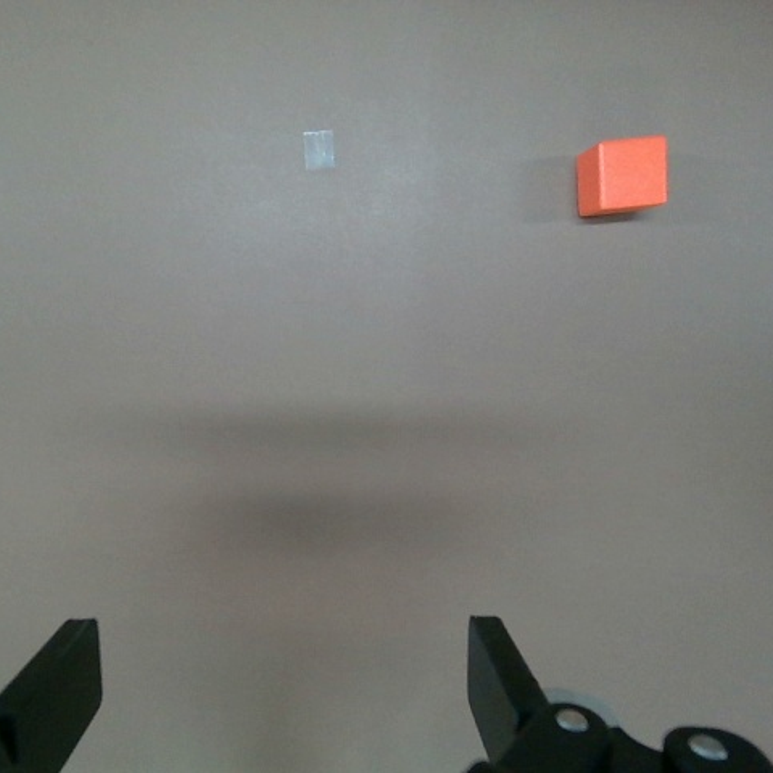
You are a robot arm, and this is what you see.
**Question:** Q: in the gripper's frame, how should the end effector translate to align with the orange block (centimeters)? Return JSON. Count right and up as positive.
**Answer:** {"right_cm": 22.9, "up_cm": 19.8}

**Question:** How far forward must the end effector still travel before its fingertips draw even with the orange block (centimeters)? Return JSON.
**Answer:** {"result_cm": 31.4}

